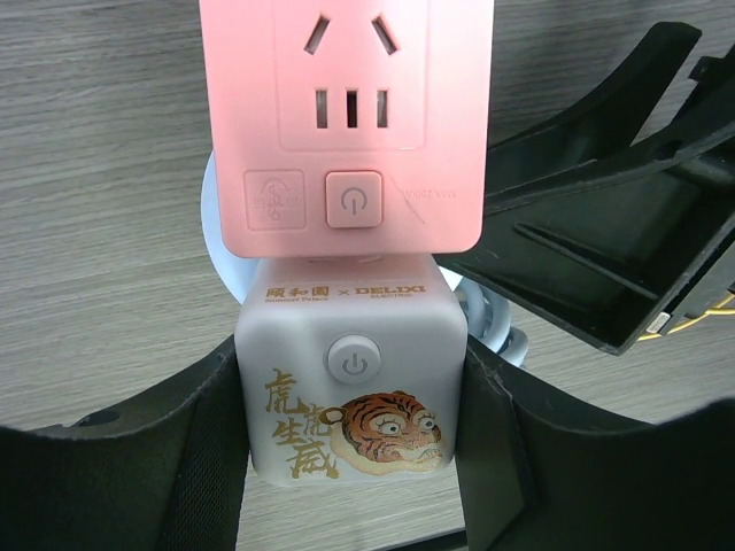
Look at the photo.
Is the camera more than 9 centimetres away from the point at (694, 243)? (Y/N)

Y

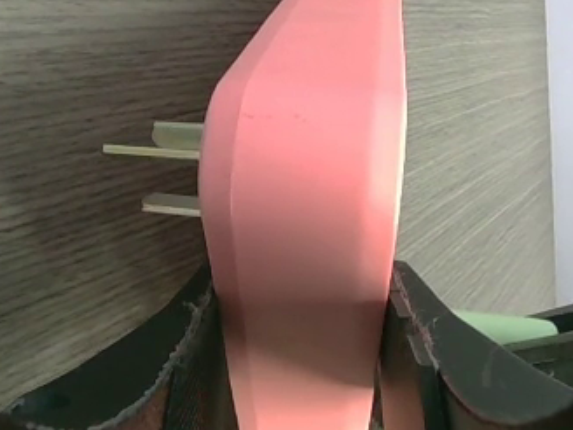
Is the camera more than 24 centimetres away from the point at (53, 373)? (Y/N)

N

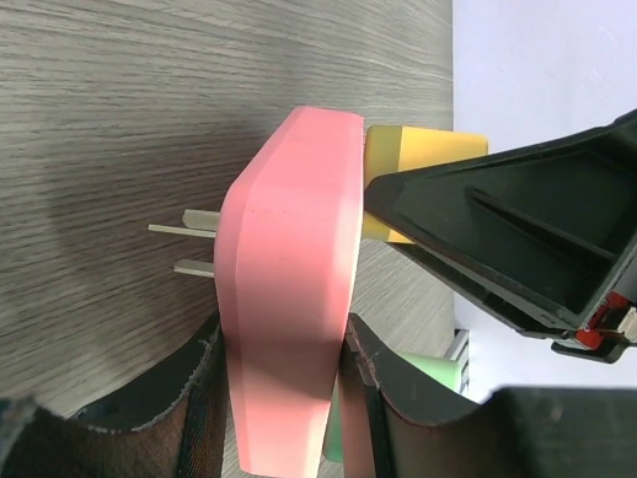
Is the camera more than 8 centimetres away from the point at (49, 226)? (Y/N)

Y

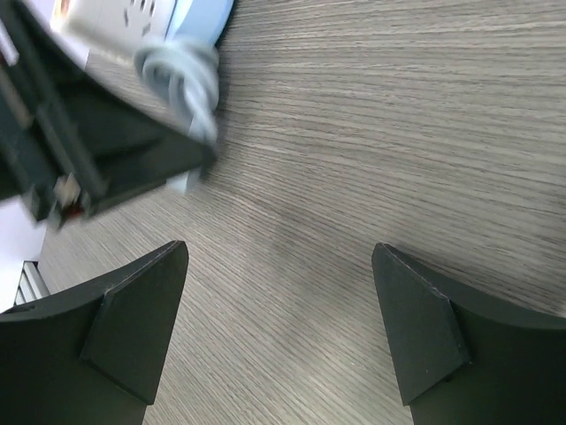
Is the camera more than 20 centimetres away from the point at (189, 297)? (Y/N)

Y

